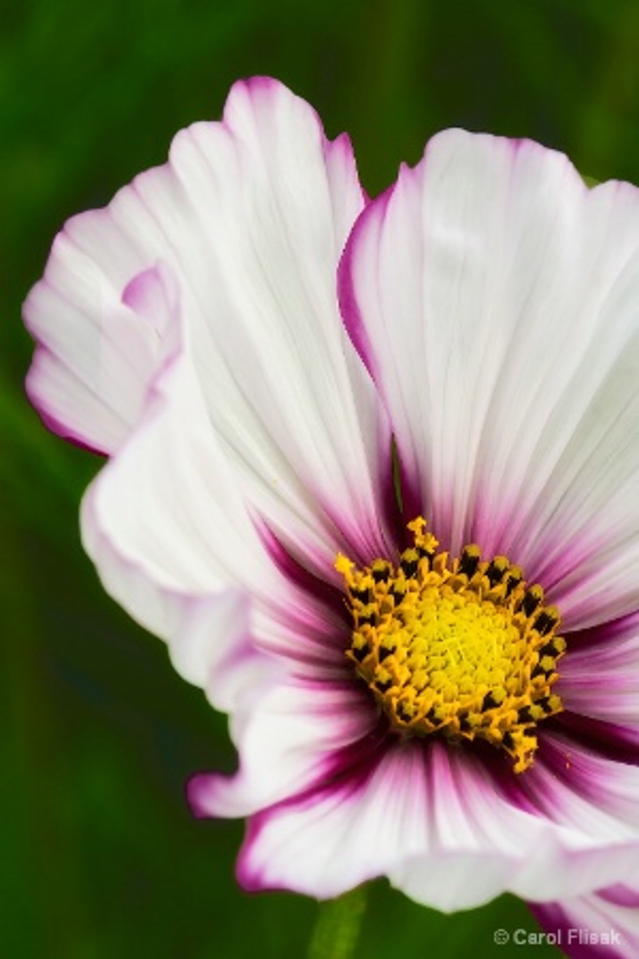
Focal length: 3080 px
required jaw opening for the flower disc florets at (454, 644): 15 millimeters
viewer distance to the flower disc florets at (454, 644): 181 millimeters
